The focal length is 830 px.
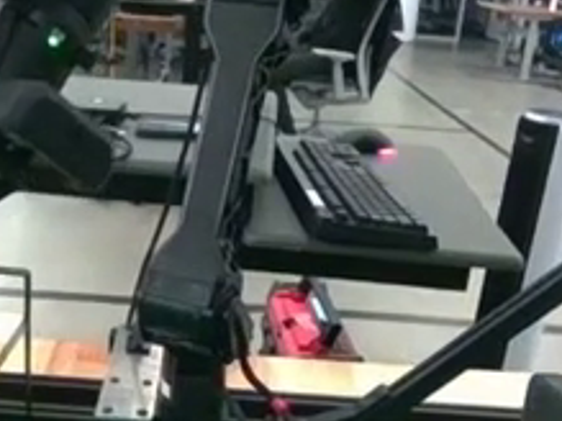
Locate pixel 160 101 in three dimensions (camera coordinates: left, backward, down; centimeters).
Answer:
(19.1, -129.9, -16.9)

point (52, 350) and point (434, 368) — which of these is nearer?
point (434, 368)

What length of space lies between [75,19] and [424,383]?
16.83 inches

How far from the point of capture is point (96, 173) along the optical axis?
0.388m

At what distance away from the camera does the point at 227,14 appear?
672mm

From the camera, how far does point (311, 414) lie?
753mm

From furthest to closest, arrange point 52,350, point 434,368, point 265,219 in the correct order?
point 265,219
point 52,350
point 434,368

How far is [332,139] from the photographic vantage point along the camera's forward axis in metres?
1.447

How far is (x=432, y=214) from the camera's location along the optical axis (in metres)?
1.169

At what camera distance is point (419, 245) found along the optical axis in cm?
104.6

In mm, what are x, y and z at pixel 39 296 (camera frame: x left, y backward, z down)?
(828, -2762, 294)

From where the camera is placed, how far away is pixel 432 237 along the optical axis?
1050 millimetres

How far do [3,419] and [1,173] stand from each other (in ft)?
1.133

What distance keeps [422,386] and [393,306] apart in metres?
2.192

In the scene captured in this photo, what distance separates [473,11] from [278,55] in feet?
16.058

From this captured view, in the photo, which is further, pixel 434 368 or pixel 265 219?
pixel 265 219

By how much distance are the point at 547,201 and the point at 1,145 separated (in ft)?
5.351

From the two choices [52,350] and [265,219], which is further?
[265,219]

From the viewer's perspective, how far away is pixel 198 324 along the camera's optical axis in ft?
2.182

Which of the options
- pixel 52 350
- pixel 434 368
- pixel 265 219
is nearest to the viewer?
pixel 434 368

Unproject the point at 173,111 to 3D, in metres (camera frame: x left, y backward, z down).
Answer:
(0.163, -1.239, -0.146)

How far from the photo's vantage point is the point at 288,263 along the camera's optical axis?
3.436 feet

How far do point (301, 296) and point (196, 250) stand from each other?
4.808 feet
